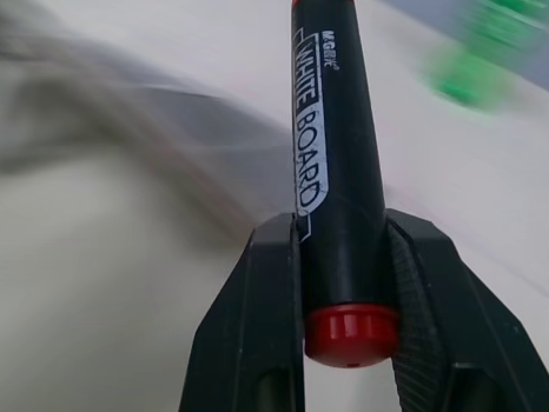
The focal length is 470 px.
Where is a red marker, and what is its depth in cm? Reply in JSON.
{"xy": [331, 174], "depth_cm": 9.2}
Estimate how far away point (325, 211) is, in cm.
8.8
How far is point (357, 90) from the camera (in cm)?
10.6
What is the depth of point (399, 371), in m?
0.08
